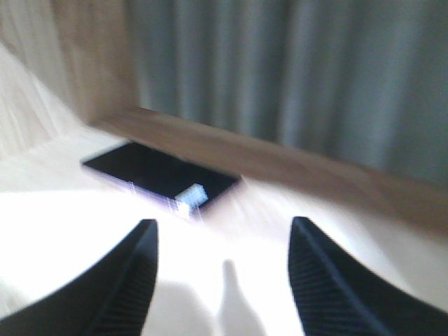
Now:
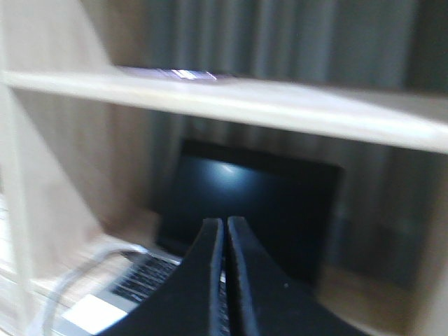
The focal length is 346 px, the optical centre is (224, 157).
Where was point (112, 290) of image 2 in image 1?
out of view
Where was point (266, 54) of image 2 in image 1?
[294, 107]
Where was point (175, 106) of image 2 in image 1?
out of view
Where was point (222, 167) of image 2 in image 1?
hidden
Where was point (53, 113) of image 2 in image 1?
hidden
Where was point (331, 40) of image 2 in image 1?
[390, 98]
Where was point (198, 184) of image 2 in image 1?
hidden
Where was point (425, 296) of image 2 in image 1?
out of view
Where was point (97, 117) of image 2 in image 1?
hidden
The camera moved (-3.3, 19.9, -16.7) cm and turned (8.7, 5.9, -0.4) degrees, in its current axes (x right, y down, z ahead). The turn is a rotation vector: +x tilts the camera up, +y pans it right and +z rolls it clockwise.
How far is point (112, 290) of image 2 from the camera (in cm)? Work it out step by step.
Same point in image 1: out of view, so can't triangulate
Depth by eye ~ 54.2 cm
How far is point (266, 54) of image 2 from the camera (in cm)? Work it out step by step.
Same point in image 1: (294, 107)
Lens distortion: small
Without the rotation = (294, 107) rotated by (-8.7, -5.9, 0.4) degrees = (257, 161)
Shift in y = 161 - 54 = 107 px
Pixels from centre = 161 - 157 = 4 px
Depth = (focal length * move down - pixels from centre * move ahead) / shift = (346 * 19.9 - 4 * (-16.7)) / 107 = (6885.4 - (-66.8)) / 107 = 6952.2 / 107 = 65.0 cm
